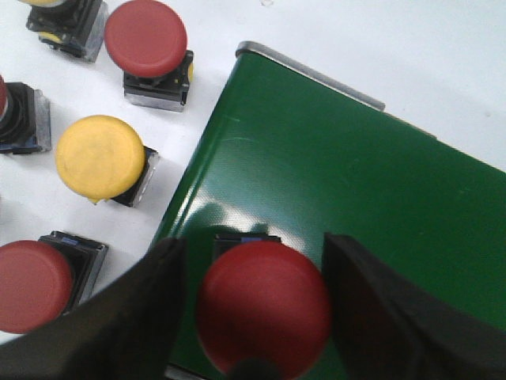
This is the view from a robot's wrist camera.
Trimming one side off the image so that the round yellow button @ x=100, y=157 stays in, which side goes, the right or left?

right

If you slide a sheet of paper up over the printed photo from its bottom edge, which of the red button @ x=145, y=35 or the round yellow button @ x=100, y=157 gets hidden first?

the round yellow button

If a curtain were drawn across the photo starting from the left edge, would the round yellow button @ x=100, y=157 be hidden before the centre is?

yes

